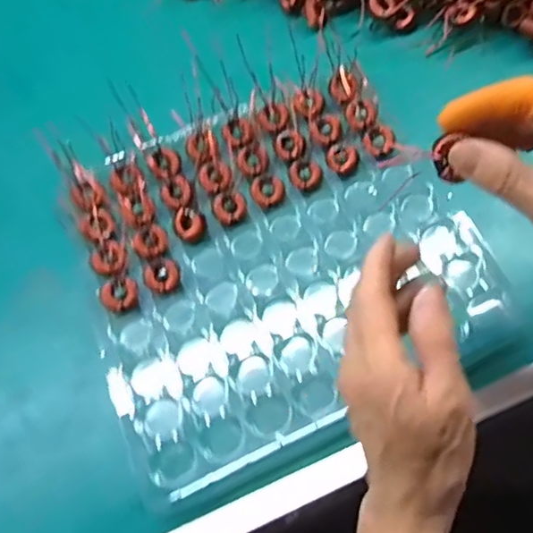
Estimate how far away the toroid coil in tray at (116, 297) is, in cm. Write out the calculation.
Edge pixels: (98, 295), (138, 295)
Actual span ≈ 3.0 cm
Span in the image = 138 - 98 = 40 px
Focal length ≈ 570 px
Distance from the camera = focal length × actual span / span in the image = 570 × 3.0 / 40 = 42.8 cm
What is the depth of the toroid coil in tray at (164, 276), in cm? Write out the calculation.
Edge pixels: (143, 275), (180, 275)
Actual span ≈ 2.9 cm
Span in the image = 180 - 143 = 37 px
Distance from the camera = focal length × actual span / span in the image = 570 × 2.9 / 37 = 44.7 cm
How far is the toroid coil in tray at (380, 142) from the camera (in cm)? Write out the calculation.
Edge pixels: (378, 124), (378, 159)
Actual span ≈ 2.9 cm
Span in the image = 159 - 124 = 35 px
Distance from the camera = focal length × actual span / span in the image = 570 × 2.9 / 35 = 47.2 cm
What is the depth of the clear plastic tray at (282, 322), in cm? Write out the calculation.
Edge pixels: (109, 396), (472, 220)
Actual span ≈ 31.8 cm
Span in the image = √((472 - 109)² + (396 - 220)²) = 403 px
Distance from the camera = focal length × actual span / span in the image = 570 × 31.8 / 403 = 45.0 cm
